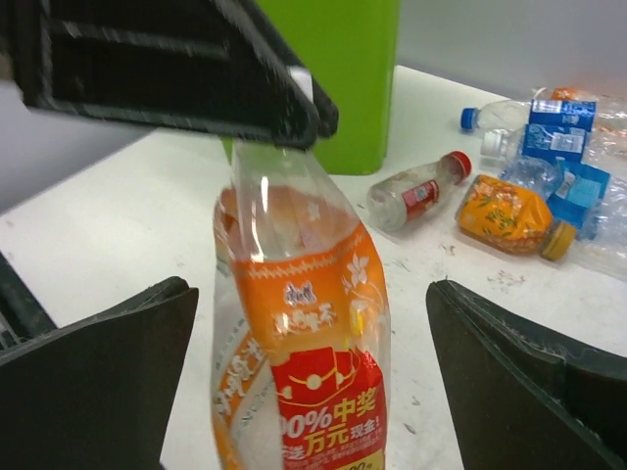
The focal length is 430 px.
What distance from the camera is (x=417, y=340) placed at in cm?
40.6

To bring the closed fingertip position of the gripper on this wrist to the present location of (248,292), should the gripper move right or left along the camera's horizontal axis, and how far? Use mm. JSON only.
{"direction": "left", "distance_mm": 18}

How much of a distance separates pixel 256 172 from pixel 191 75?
0.04m

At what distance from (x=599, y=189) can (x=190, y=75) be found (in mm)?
511

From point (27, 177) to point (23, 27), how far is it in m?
0.63

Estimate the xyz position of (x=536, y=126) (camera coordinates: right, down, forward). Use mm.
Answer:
(276, -134, 519)

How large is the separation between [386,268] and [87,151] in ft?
1.74

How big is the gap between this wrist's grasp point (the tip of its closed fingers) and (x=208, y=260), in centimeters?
37.5

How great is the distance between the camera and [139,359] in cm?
10.5

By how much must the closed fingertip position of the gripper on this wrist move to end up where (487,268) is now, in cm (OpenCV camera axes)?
(19.0, 1.9, 30.8)

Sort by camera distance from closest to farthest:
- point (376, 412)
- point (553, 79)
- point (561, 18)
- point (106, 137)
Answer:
point (376, 412)
point (561, 18)
point (553, 79)
point (106, 137)

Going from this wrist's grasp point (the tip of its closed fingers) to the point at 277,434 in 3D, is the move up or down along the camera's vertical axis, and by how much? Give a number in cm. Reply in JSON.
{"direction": "down", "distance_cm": 3.8}

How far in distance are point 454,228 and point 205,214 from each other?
0.31 metres

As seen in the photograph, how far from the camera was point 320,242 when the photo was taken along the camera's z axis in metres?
0.13

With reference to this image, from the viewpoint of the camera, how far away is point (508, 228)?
444mm

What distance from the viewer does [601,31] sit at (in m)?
0.55

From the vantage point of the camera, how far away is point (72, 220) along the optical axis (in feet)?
1.90

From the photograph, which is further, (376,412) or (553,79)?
(553,79)

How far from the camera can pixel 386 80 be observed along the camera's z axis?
0.50 m

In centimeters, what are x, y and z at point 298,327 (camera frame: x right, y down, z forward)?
(-0.4, 2.6, 11.9)

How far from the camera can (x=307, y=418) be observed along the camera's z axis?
0.389 ft

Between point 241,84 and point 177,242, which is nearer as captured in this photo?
point 241,84

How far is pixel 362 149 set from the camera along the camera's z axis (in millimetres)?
556

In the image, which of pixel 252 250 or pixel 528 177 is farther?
pixel 528 177

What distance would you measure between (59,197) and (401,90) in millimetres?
569

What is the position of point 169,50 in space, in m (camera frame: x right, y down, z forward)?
(-0.043, -0.055, 0.126)

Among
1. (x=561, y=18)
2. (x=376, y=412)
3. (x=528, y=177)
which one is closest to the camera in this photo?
(x=376, y=412)
